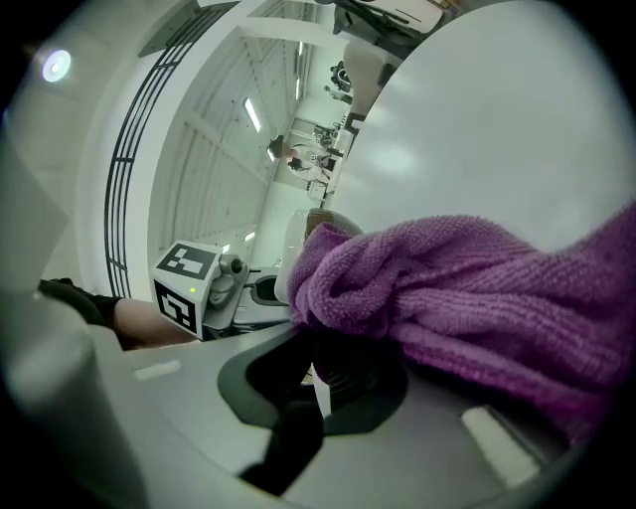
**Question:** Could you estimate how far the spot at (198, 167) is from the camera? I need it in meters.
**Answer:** 1.975 meters

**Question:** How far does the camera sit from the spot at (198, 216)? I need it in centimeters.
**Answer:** 248.9 centimeters

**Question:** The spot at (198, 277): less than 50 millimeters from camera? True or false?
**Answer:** false

